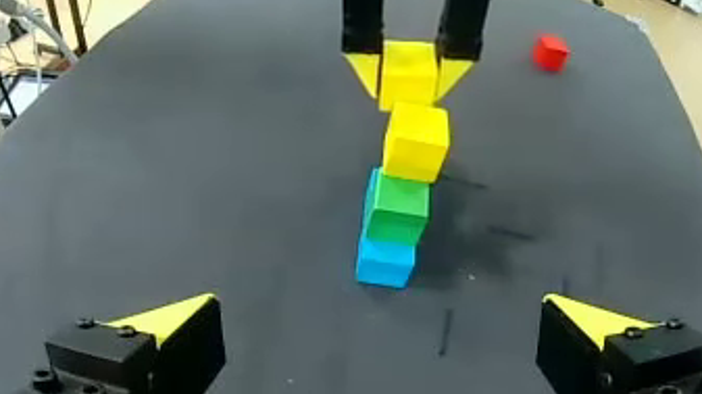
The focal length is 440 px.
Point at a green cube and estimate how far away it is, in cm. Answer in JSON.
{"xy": [394, 203], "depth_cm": 23.3}
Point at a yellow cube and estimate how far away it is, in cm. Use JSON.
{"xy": [417, 130], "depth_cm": 23.1}
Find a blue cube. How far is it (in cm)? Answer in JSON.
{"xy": [386, 265], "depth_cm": 24.5}
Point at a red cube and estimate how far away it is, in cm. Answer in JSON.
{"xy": [553, 53], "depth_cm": 46.5}
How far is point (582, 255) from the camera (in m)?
0.302
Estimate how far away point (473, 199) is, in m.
0.324
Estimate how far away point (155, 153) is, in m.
0.294
